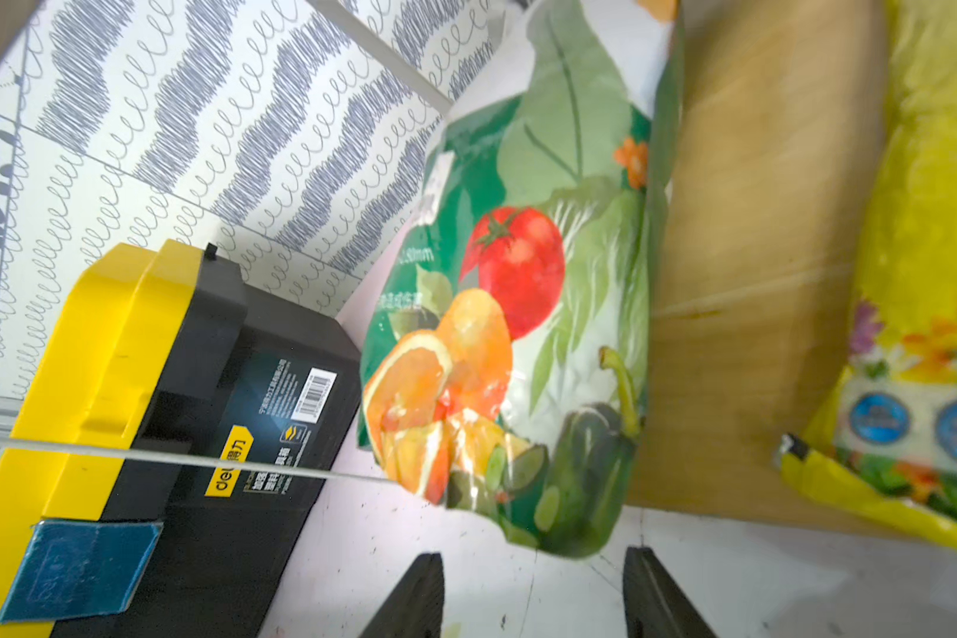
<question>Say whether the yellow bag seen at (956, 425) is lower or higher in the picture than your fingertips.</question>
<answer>higher</answer>
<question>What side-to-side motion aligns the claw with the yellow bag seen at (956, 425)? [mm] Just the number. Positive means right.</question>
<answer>63</answer>
